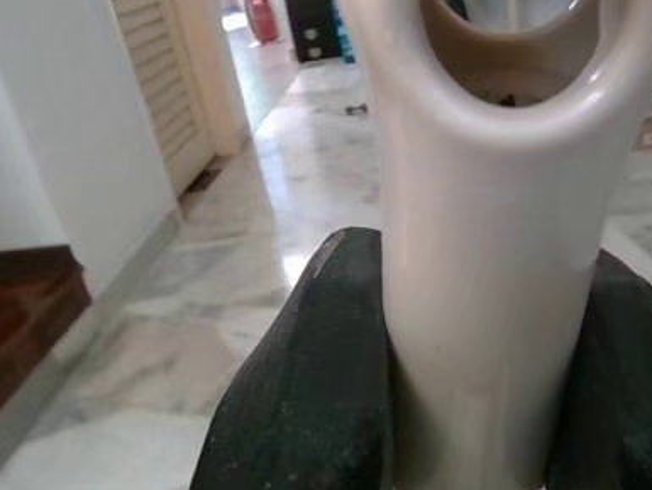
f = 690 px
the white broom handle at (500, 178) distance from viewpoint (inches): 2.2
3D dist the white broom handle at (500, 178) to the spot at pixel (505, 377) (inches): 0.8
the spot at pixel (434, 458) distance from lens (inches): 3.0
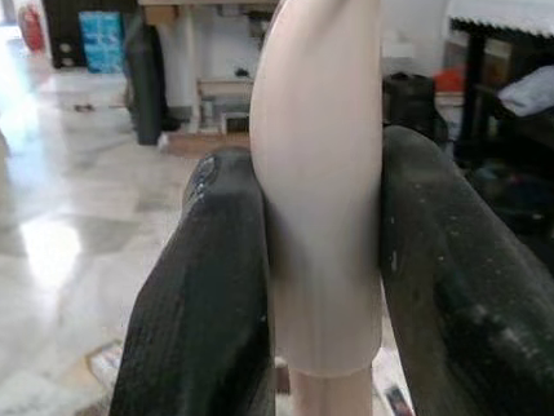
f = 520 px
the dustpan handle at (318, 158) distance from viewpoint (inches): 3.0
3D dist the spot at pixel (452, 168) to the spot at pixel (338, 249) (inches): 0.9
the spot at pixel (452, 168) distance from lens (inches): 3.3
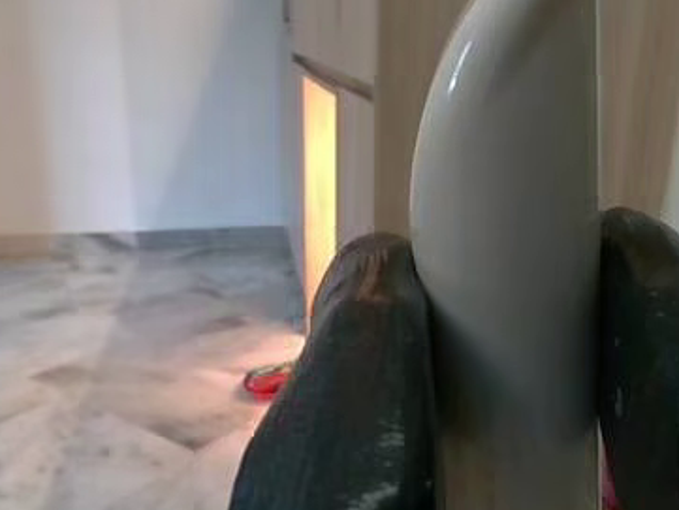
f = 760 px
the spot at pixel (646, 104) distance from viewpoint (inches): 37.4
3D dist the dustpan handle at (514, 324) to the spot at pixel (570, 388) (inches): 0.4
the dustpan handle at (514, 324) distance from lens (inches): 3.1
